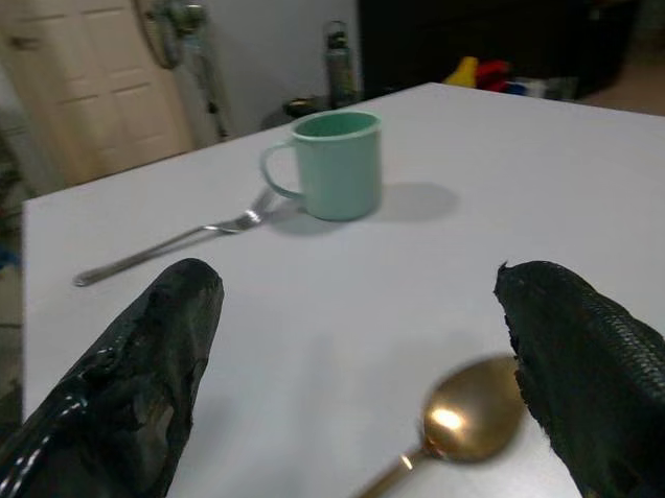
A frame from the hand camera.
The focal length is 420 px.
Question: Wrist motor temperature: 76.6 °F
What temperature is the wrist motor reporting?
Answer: 76.6 °F

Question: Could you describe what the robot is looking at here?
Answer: A white table holds a mint green mug, a silver fork and a gold-coloured spoon, with the gripper's two dark fingers in the foreground. Behind the table there is a pale panelled door, a bottle near the wall and some colourful items that are too blurry to make out.

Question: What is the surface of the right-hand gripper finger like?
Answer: It is dark, with a fine, mesh-like texture and ragged edges.

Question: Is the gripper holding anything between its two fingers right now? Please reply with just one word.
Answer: No

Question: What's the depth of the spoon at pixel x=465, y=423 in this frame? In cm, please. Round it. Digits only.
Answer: 19

